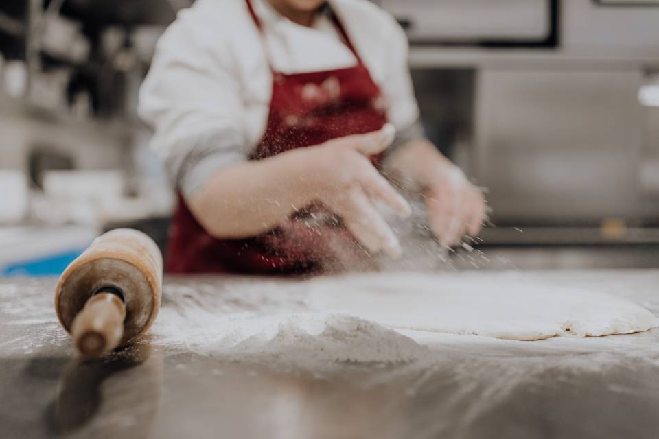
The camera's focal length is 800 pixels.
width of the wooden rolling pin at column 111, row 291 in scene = 6.9 cm.
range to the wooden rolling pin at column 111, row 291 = 53.8 cm.
